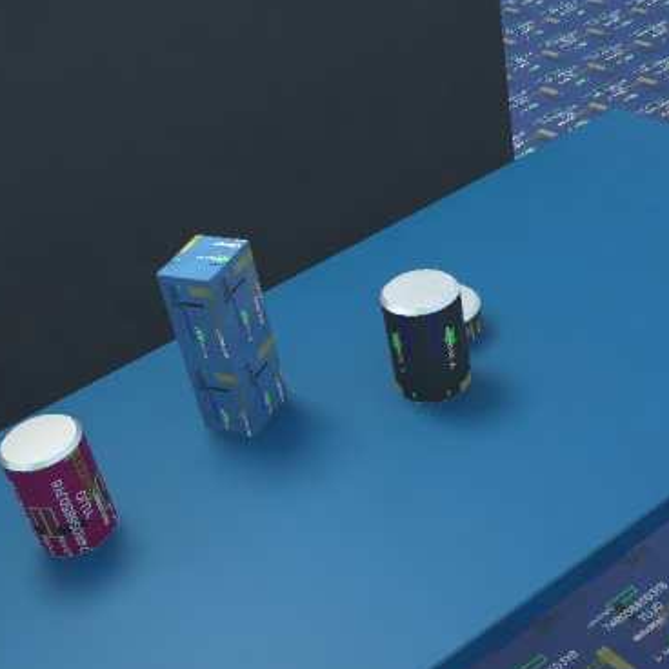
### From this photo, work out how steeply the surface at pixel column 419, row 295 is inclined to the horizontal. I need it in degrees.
0

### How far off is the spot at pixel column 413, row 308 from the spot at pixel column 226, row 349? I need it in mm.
174

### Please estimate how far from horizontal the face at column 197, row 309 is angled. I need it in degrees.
90

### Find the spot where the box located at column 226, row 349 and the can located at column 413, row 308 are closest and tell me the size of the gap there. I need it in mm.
110

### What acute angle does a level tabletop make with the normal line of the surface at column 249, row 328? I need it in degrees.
0

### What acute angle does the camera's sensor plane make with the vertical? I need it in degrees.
34

